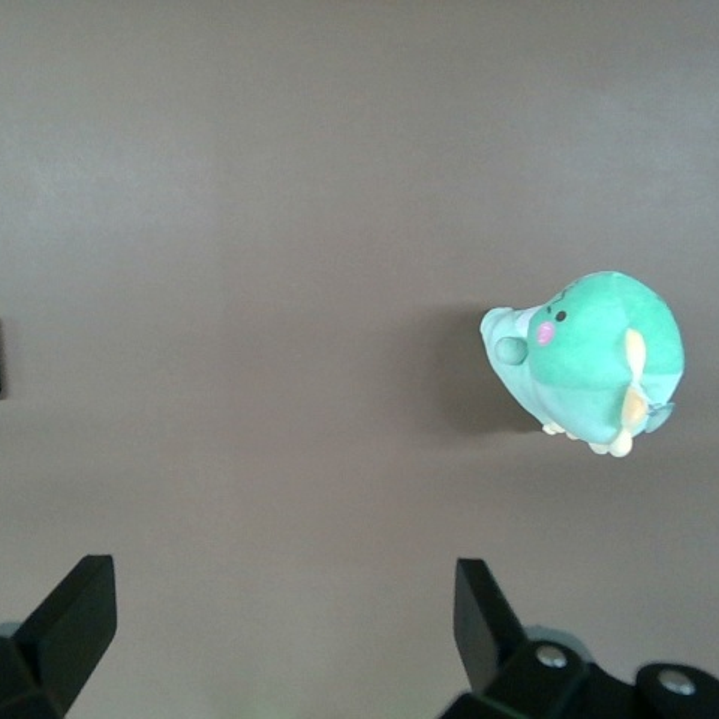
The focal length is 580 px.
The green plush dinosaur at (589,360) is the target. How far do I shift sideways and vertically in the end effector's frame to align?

Move the gripper 0.192 meters to the right and 0.033 meters up.

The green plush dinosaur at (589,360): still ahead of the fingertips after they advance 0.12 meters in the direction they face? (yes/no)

Yes

